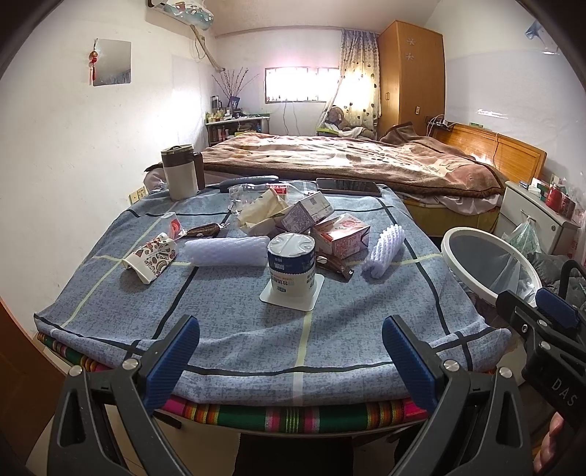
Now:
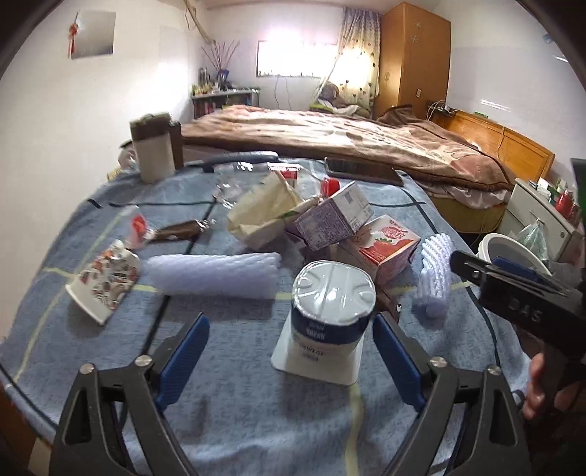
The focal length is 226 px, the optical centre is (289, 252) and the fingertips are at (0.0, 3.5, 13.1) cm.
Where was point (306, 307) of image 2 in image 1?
[273, 250]
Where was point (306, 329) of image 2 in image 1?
[274, 264]
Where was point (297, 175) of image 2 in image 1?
[286, 191]
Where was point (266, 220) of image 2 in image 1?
[262, 219]
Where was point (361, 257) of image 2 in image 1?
[322, 238]
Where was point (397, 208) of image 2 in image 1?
[368, 212]
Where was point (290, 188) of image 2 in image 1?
[280, 199]
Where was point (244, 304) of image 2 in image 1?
[245, 268]
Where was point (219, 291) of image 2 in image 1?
[229, 260]
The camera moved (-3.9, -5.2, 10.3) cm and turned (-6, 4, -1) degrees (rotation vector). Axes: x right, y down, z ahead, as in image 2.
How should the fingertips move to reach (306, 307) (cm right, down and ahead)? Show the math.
Same point in image 1: (273, 250)
Lens distortion: small
Without the rotation = (273, 250) rotated by (6, -4, 1) degrees = (257, 226)
Parallax in y = 226 − 307 = -81 px
Pixels from centre = 226 − 252 = -26 px
Depth = (focal length × move down − pixels from centre × move ahead) ÷ parallax = (226 × (-5.2) − (-26) × 10.3) ÷ (-81) = (-1175.2 − (-267.8)) ÷ (-81) = -907.4 ÷ (-81) = 11.2 cm
Right of the camera = (x − centre x) × depth ÷ focal length = (306 − 289) × 11.2 ÷ 226 = 0.8 cm
Down from the camera = (y − centre y) × depth ÷ focal length = (307 − 252) × 11.2 ÷ 226 = 2.7 cm
From the fingertips = (right, down, depth) − fingertips = (0.8, 2.7, 11.2) − (0.0, 3.5, 13.1) = (0.8, -0.8, -1.9) cm
Between the fingers? maybe
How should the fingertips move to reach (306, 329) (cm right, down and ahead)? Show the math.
Same point in image 1: (274, 264)
Lens distortion: small
Without the rotation = (274, 264) rotated by (6, -4, 1) degrees = (258, 240)
Parallax in y = 240 − 329 = -89 px
Pixels from centre = 240 − 252 = -12 px
Depth = (focal length × move down − pixels from centre × move ahead) ÷ parallax = (226 × (-5.2) − (-12) × 10.3) ÷ (-89) = (-1175.2 − (-123.6)) ÷ (-89) = -1051.6 ÷ (-89) = 11.8 cm
Right of the camera = (x − centre x) × depth ÷ focal length = (306 − 289) × 11.8 ÷ 226 = 0.9 cm
Down from the camera = (y − centre y) × depth ÷ focal length = (329 − 252) × 11.8 ÷ 226 = 4.0 cm
From the fingertips = (right, down, depth) − fingertips = (0.9, 4.0, 11.8) − (0.0, 3.5, 13.1) = (0.9, 0.5, -1.3) cm
Between the fingers? yes
